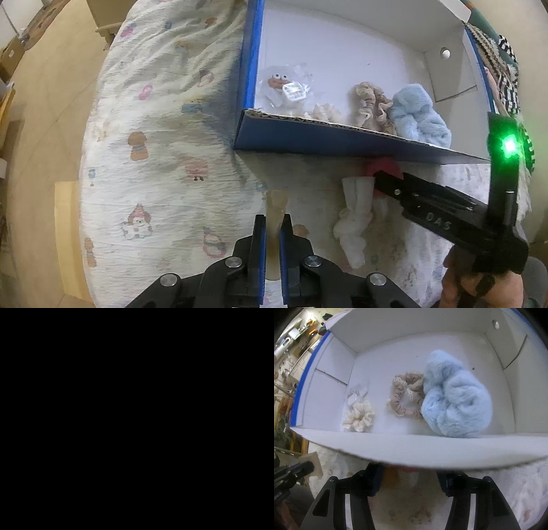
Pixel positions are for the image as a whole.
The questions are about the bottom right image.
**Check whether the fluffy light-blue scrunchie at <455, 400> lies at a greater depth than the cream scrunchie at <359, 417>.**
No

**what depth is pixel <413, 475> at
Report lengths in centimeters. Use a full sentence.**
Pixel <413, 475> appears at a camera distance of 12.5 cm.

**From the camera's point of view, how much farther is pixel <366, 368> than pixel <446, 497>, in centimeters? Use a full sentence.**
The depth offset of pixel <366, 368> relative to pixel <446, 497> is 8.6 cm.

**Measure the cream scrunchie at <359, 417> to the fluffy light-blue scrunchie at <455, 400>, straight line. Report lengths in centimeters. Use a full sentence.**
A string stretched from the cream scrunchie at <359, 417> to the fluffy light-blue scrunchie at <455, 400> would measure 14.1 cm.

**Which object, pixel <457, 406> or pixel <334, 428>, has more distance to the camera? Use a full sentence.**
Given pixel <457, 406> and pixel <334, 428>, the farther one from the lens is pixel <334, 428>.

